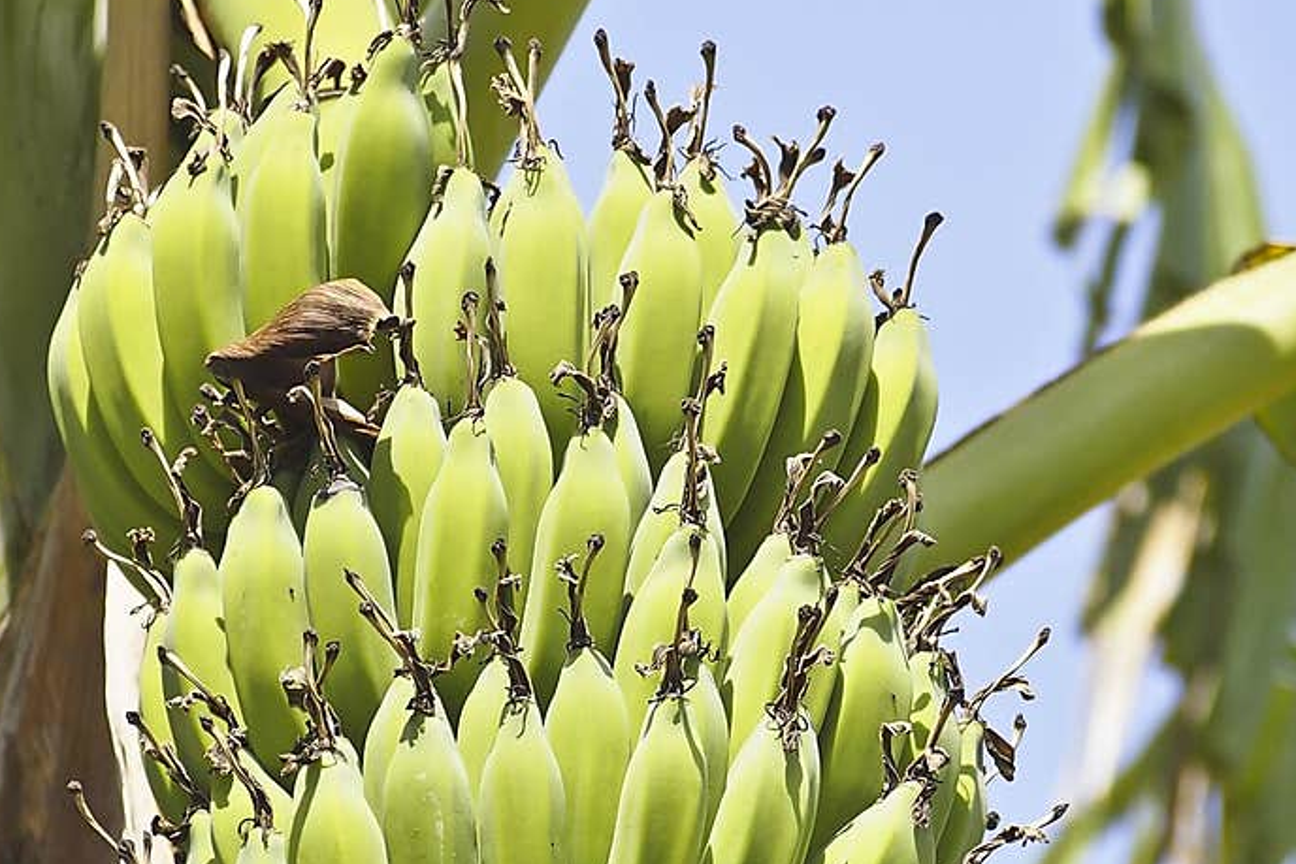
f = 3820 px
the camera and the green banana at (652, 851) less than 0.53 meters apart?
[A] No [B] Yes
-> A
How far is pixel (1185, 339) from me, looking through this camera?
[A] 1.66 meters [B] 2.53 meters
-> A
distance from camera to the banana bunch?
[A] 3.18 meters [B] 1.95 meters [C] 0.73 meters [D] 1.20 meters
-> D
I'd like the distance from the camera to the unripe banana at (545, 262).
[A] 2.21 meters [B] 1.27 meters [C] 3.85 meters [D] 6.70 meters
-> B
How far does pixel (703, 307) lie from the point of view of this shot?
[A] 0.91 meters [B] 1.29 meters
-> B
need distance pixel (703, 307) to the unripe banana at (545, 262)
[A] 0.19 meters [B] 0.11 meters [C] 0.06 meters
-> C
